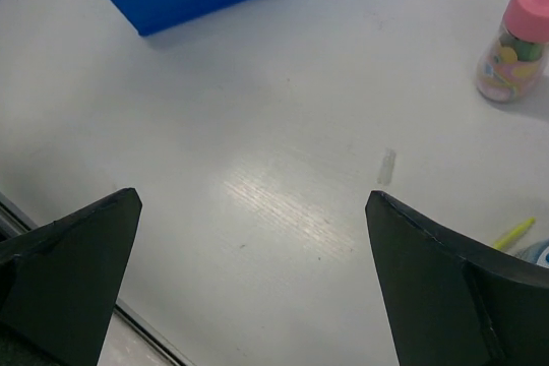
Seen from the wrist camera, the pink-capped little bottle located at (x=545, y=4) is offset from the fingertips by 185 millimeters right.
The straight-line distance between the gripper tips and the yellow pen is 273 millimeters.
